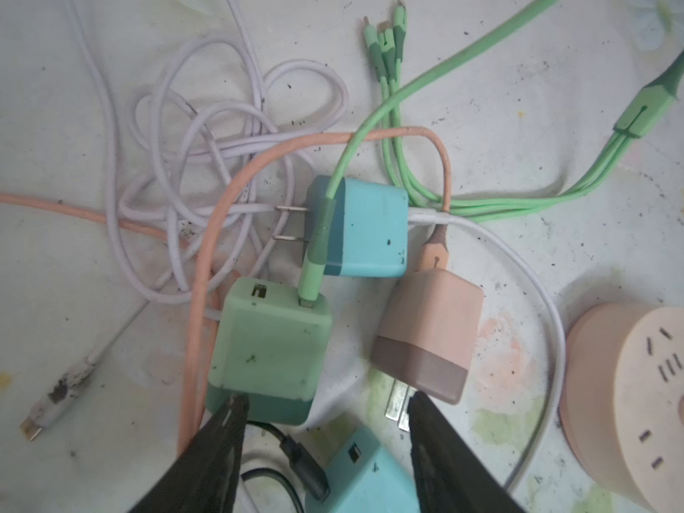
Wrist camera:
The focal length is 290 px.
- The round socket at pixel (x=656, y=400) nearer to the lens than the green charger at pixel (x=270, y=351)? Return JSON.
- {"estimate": false}
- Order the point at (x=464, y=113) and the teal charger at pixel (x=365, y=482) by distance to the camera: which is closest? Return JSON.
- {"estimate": "teal charger at pixel (x=365, y=482)"}
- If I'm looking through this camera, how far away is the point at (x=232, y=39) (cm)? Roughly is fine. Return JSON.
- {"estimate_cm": 15}
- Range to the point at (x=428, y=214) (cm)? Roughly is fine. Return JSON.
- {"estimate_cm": 15}
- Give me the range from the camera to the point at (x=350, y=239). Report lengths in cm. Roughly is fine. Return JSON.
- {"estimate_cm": 12}
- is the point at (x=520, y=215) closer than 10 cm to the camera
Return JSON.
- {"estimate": false}
